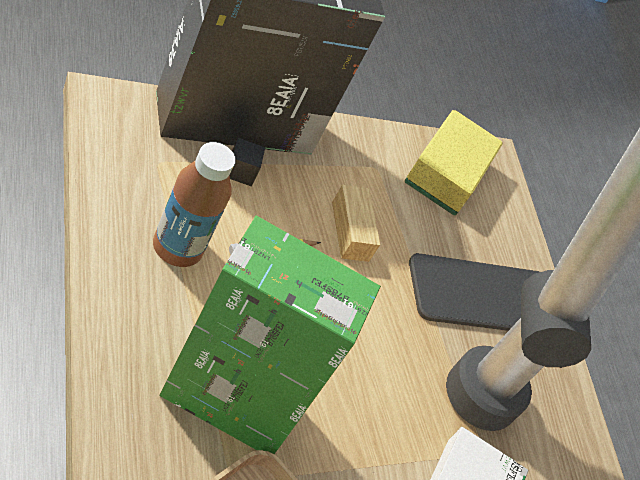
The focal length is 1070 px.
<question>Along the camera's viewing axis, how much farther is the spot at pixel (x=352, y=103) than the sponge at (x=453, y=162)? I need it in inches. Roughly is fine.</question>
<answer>It's 49 inches deeper.</answer>
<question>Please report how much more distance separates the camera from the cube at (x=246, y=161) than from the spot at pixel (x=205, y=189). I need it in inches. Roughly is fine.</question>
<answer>The cube at (x=246, y=161) is 5 inches farther back.</answer>
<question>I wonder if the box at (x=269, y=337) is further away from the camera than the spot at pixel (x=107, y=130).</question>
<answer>No</answer>
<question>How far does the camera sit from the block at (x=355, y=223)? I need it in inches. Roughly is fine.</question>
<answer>Estimated at 40 inches.</answer>
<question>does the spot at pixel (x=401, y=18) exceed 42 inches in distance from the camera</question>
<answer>Yes</answer>
